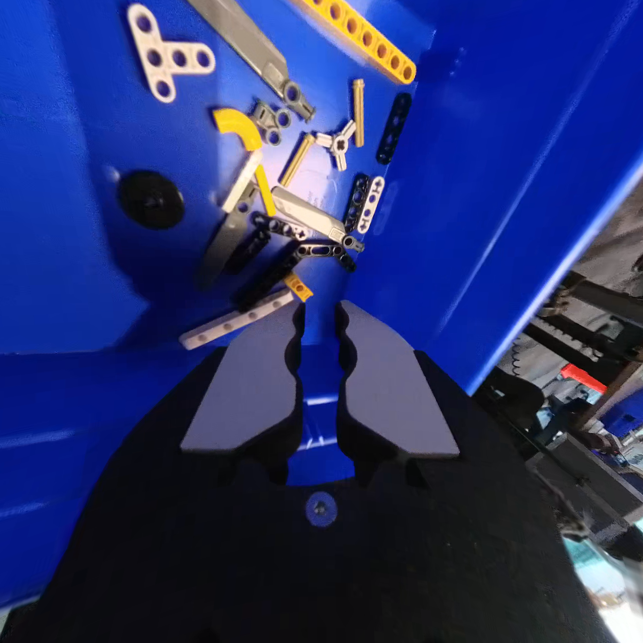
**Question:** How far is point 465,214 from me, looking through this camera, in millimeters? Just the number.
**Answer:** 118

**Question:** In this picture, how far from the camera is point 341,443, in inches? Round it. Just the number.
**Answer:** 3

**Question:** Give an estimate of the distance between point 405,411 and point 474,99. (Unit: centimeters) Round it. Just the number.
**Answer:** 13

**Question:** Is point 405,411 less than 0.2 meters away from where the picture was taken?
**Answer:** yes

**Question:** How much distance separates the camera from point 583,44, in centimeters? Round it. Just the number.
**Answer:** 8

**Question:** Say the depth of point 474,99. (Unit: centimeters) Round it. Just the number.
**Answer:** 11

